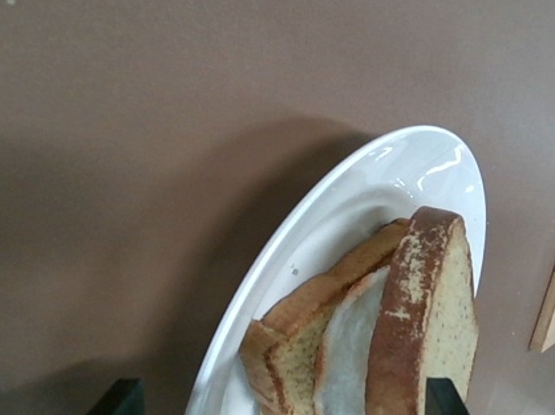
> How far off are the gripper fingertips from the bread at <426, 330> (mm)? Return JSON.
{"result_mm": 53}
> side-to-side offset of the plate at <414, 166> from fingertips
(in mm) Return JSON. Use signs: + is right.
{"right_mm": 54}
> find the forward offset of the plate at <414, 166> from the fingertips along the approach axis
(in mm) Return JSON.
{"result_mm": 75}
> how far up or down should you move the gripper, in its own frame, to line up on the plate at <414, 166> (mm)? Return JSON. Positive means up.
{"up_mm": 70}
